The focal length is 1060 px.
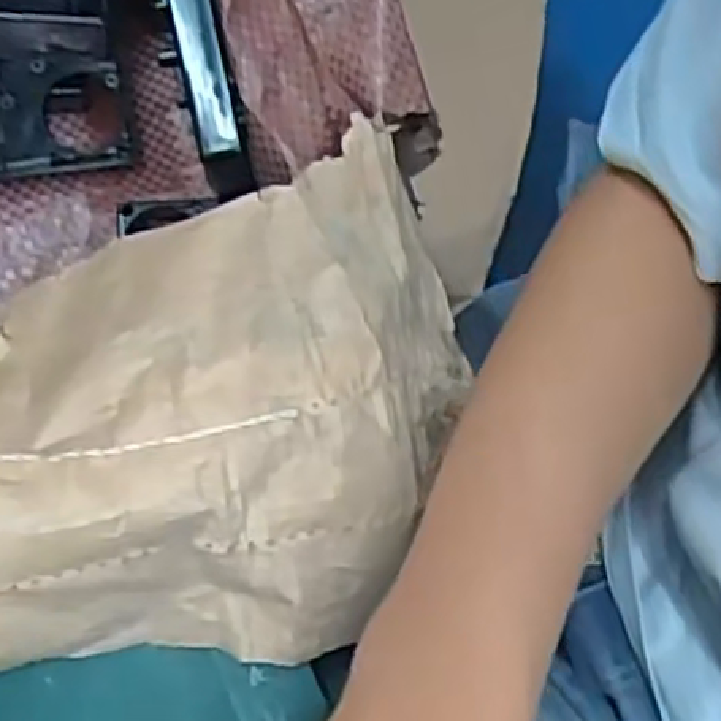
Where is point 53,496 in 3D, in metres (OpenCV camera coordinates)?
(-0.104, 0.046, 0.356)

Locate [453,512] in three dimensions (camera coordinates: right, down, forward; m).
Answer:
(0.032, 0.053, 0.372)

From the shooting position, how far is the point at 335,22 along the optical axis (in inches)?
16.94

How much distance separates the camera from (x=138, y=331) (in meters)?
0.36

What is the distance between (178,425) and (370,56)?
0.17 metres

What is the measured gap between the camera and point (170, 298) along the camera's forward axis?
0.37 meters

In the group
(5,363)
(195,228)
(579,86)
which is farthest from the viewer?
(579,86)

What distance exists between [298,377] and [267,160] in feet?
0.30

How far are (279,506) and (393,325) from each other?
0.265 ft

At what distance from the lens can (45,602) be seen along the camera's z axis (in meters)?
0.37

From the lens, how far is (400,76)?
42.3 centimetres

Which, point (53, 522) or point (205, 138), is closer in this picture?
point (53, 522)

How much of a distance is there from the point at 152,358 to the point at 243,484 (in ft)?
0.17

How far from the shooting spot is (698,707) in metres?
0.47

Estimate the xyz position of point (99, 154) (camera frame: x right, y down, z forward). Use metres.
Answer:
(-0.111, -0.087, 0.446)

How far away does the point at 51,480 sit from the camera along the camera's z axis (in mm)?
361

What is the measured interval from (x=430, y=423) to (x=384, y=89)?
135mm

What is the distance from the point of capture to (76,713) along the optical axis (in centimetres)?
39.0

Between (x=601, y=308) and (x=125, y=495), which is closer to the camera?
(x=125, y=495)

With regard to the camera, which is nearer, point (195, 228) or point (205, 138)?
point (195, 228)

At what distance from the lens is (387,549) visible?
398 mm

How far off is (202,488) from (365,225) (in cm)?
11.1

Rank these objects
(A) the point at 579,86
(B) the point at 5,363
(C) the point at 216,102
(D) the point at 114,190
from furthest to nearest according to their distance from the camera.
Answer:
(A) the point at 579,86
(D) the point at 114,190
(C) the point at 216,102
(B) the point at 5,363
